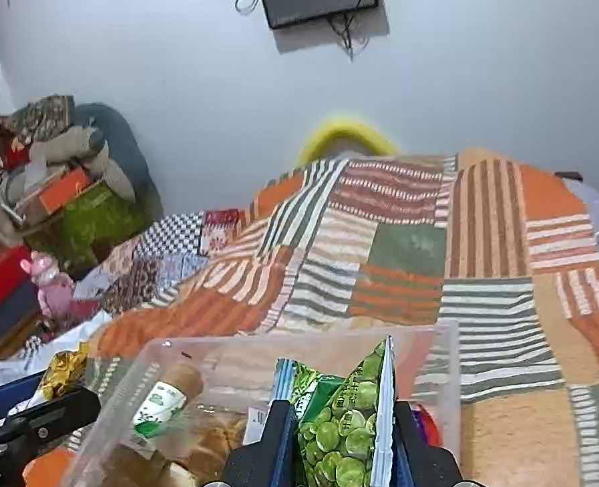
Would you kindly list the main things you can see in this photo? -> I can see a patchwork cover, a clear plastic container with packaged items, a green packet between dark gripper fingers, a pink toy, a pile of assorted belongings and a pale wall.
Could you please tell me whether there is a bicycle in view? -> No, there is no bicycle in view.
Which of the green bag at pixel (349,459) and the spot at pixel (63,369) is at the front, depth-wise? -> the green bag
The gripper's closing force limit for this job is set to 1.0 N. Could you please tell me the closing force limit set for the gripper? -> The gripper's closing force limit is set to 1.0 N.
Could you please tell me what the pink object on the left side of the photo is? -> It looks like a pink toy figure, possibly a stuffed animal.
